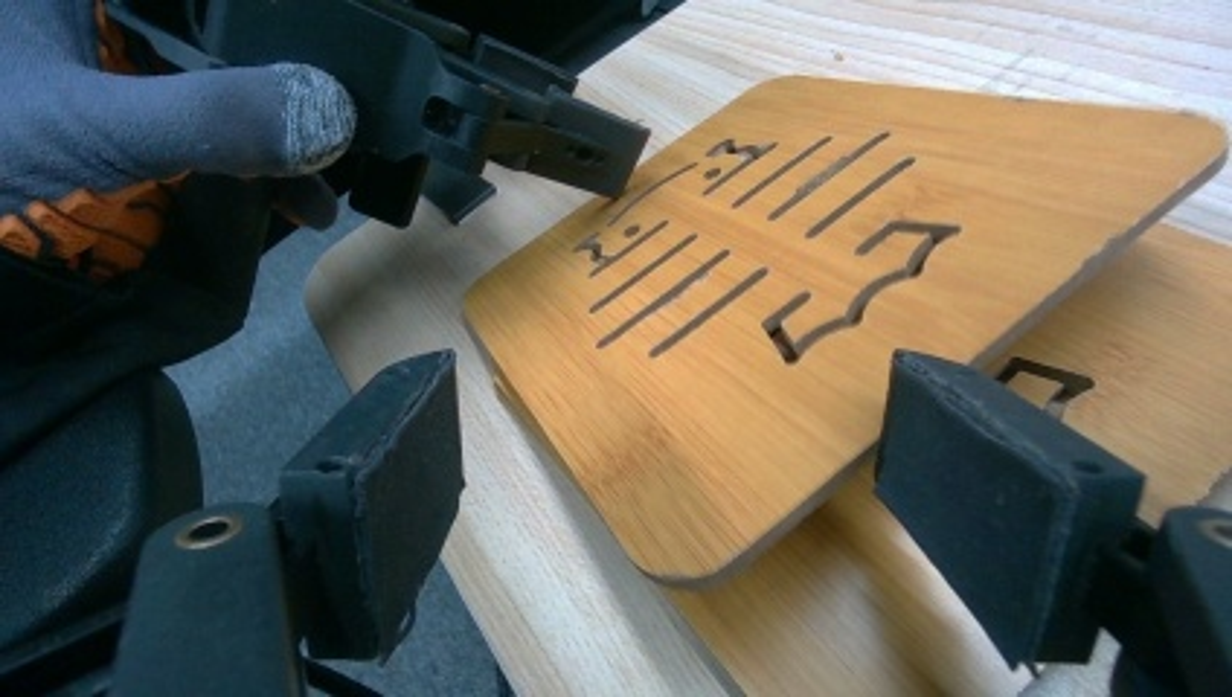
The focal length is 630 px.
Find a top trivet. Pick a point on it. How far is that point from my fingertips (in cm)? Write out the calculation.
Where the fingertips would meet: pixel (664, 385), depth ≈ 11.2 cm
Top trivet: pixel (815, 291), depth ≈ 14.5 cm
Ahead = object depth - fingertip depth = 14.5 - 11.2 = 3.3 cm
Right of the fingertips ≈ 3.7 cm
Down from the fingertips ≈ -2.0 cm
Distance = √(ahead² + right² + down²) = √(3.3² + 3.7² + (-2.0)²) = 5.3 cm
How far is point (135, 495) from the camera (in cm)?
12.7
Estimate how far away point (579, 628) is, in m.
0.141
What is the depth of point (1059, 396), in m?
0.130
